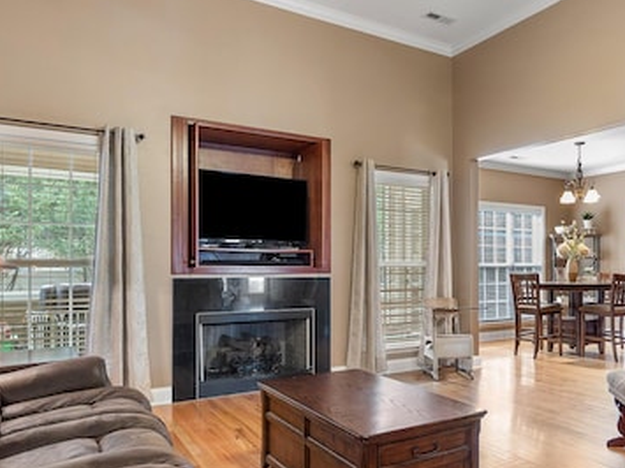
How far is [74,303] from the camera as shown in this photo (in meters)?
4.56

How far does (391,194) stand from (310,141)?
1.13m

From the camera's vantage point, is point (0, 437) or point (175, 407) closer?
point (0, 437)

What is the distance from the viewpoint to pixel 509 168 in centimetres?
860

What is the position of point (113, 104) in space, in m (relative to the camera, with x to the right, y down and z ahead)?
(-1.62, -1.07, 4.64)

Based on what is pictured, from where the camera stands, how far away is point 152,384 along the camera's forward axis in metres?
4.58

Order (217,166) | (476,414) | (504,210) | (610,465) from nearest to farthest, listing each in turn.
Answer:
(476,414) < (610,465) < (217,166) < (504,210)

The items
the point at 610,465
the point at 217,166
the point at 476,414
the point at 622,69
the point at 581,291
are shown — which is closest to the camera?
the point at 476,414

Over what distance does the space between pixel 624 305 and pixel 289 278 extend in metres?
4.52

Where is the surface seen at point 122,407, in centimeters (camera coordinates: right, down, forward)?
(-87, 82, 249)

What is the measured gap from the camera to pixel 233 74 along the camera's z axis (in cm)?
508

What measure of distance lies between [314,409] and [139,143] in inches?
124

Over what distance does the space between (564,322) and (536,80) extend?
3.52 metres

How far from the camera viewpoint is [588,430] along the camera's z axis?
334 cm

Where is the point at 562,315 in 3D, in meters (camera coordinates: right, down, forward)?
(3.44, 1.12, 6.41)

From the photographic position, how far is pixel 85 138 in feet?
15.0

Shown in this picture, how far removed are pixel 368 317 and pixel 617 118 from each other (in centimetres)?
303

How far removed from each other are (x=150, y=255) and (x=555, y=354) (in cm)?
514

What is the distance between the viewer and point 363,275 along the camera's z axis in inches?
210

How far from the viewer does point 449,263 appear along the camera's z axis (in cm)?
572

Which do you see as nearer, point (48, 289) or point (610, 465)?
point (610, 465)

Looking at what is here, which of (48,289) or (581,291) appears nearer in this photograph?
(48,289)

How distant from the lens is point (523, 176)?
879 cm
